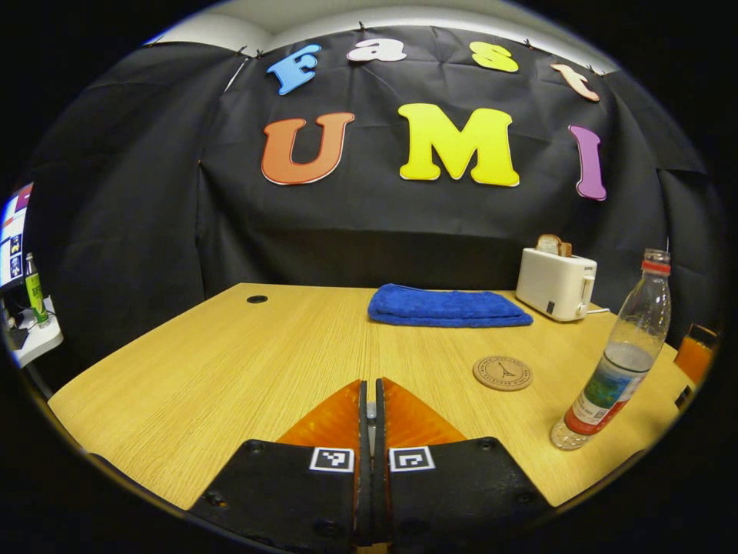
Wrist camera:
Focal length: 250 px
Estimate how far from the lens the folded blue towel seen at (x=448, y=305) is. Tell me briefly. The camera sees the folded blue towel seen at (x=448, y=305) at a depth of 50.5 cm.
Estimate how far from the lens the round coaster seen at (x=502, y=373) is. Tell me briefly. The camera sees the round coaster seen at (x=502, y=373) at a depth of 28.3 cm.
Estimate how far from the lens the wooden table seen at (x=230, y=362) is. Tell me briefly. The camera sees the wooden table seen at (x=230, y=362) at a depth of 30.6 cm.
